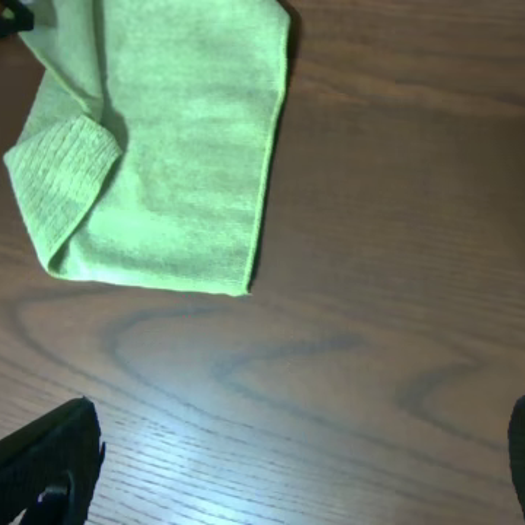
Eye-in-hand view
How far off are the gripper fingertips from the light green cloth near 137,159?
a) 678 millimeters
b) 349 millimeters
b
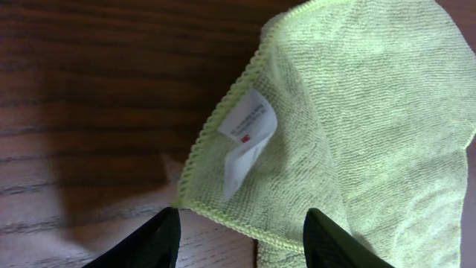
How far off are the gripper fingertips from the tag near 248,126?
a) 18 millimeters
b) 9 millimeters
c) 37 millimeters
c
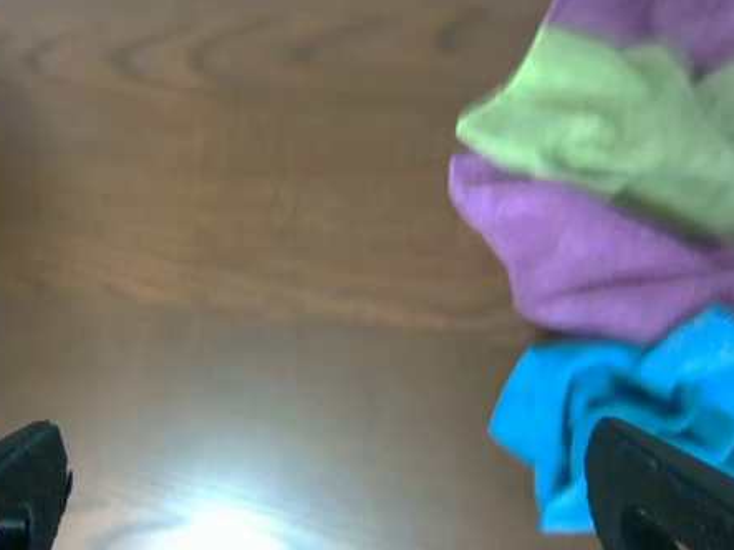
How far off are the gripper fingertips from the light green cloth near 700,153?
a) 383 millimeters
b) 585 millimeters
a
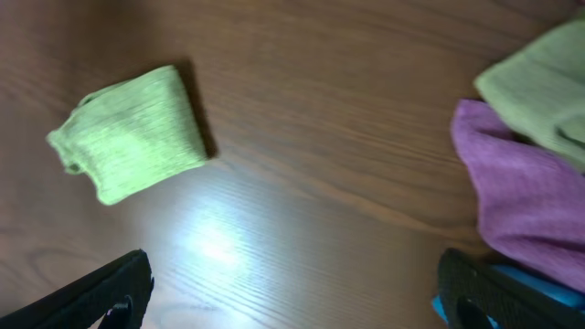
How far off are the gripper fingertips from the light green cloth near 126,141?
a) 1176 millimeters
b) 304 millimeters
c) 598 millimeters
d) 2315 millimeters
b
